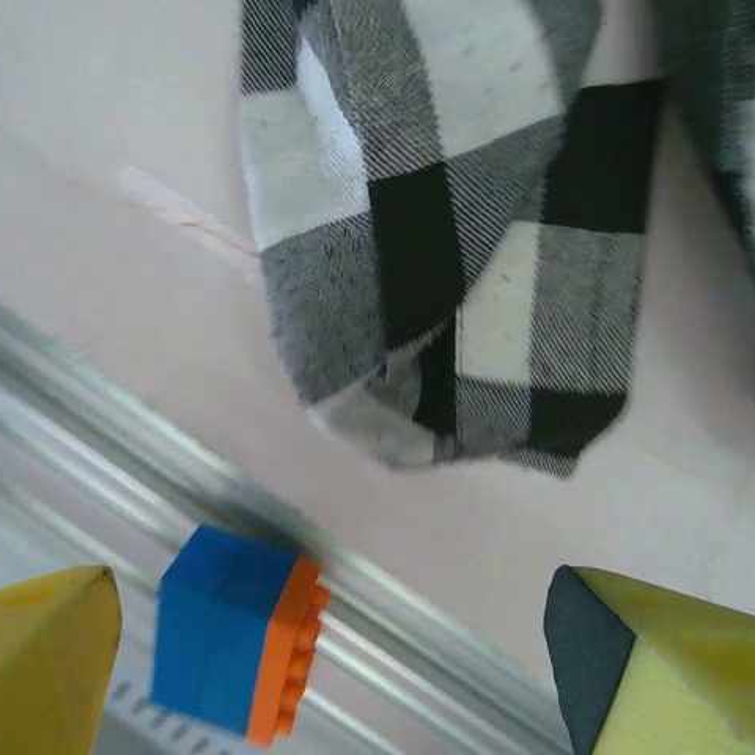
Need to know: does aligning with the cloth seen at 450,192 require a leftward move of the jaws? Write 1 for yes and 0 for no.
0
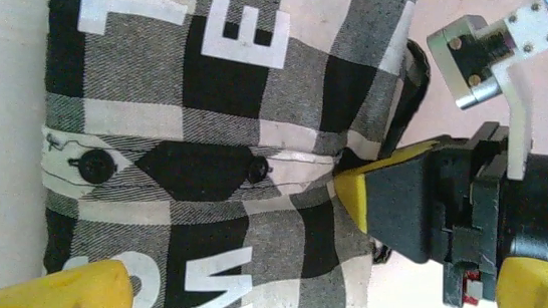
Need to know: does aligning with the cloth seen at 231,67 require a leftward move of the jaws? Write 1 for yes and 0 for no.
1
